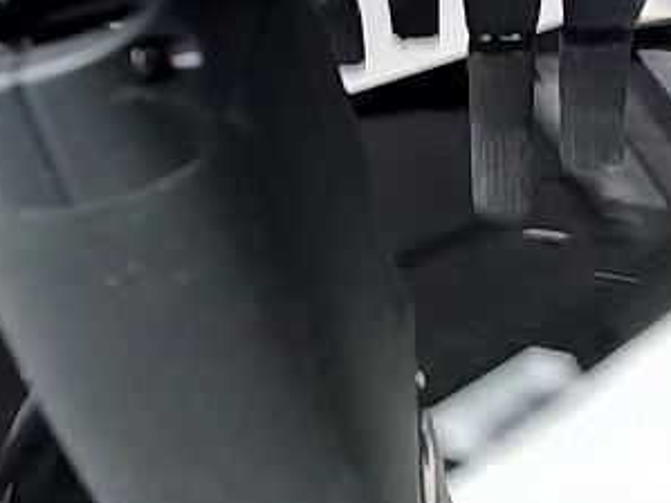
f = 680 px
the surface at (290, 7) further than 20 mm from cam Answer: yep
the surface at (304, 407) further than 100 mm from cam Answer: nope
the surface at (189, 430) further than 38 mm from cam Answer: yep
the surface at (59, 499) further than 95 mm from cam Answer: yep
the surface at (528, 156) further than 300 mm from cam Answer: nope
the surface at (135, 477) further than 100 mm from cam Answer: nope
